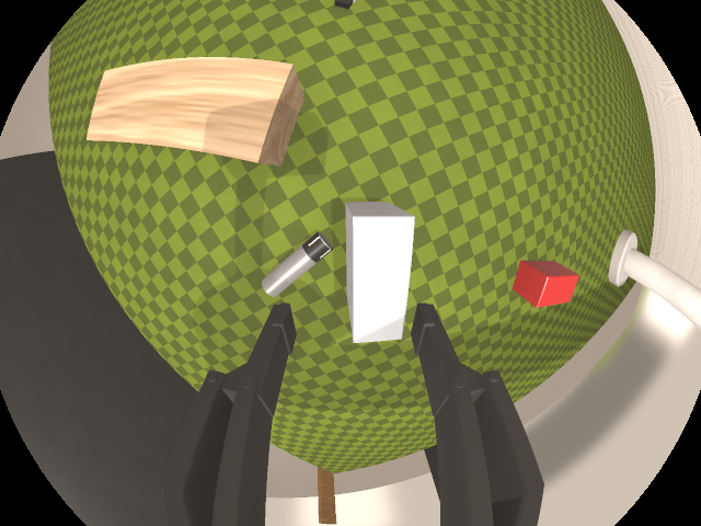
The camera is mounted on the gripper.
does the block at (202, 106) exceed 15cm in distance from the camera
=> No
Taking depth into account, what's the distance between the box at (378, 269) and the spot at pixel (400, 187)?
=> About 6.5cm, straight-line.
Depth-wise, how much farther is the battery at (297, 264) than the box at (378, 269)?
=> Approximately 3.6cm.
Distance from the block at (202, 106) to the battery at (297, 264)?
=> Approximately 10.0cm.
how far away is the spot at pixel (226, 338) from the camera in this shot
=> Estimated at 16.8cm.
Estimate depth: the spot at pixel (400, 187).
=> Approximately 13.6cm.
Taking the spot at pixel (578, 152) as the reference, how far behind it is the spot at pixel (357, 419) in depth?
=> The spot at pixel (357, 419) is farther by 9.5cm.
